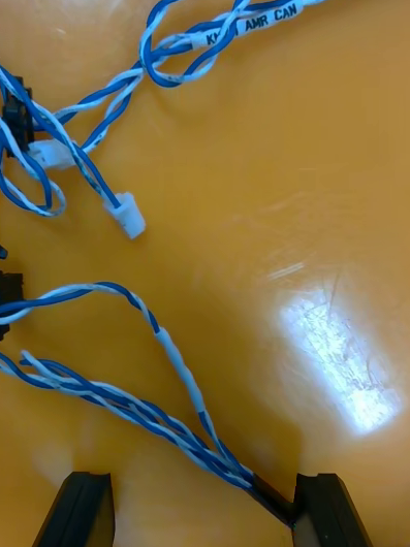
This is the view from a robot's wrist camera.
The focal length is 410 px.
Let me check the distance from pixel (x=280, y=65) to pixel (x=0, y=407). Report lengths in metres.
Approx. 0.099 metres
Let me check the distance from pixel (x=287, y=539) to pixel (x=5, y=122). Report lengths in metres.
Approx. 0.126 metres
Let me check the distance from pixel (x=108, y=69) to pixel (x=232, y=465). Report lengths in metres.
Approx. 0.097 metres
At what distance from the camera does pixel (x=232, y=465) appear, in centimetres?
Approx. 10.3 centimetres
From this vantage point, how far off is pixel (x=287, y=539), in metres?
Approx. 0.113 metres
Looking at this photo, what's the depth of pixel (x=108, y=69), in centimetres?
Approx. 8.3 centimetres
